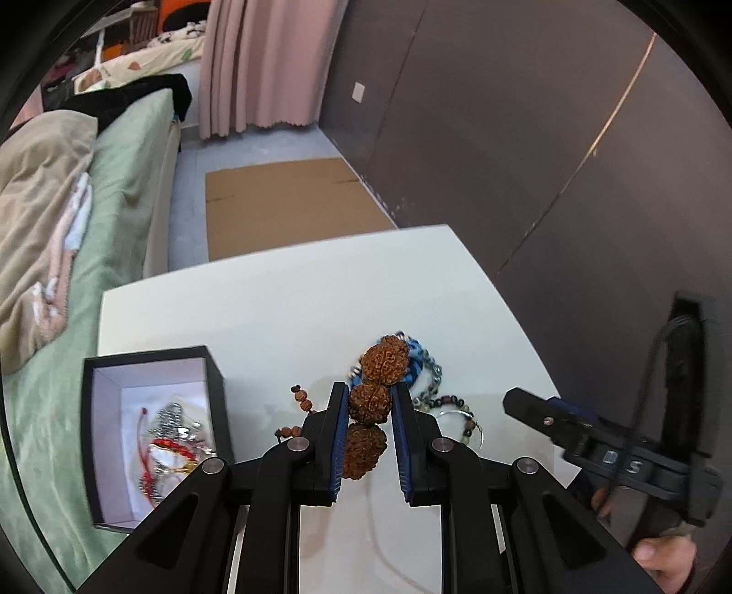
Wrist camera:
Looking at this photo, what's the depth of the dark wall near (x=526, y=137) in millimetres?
491 millimetres
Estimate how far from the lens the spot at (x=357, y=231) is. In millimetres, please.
994 millimetres
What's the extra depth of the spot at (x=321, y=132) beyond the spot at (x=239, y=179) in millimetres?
394 millimetres
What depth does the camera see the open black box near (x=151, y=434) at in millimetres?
156 millimetres
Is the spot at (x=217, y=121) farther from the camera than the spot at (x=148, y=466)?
yes
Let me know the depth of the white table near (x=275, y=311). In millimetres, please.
247 millimetres
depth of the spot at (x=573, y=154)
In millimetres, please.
408 millimetres
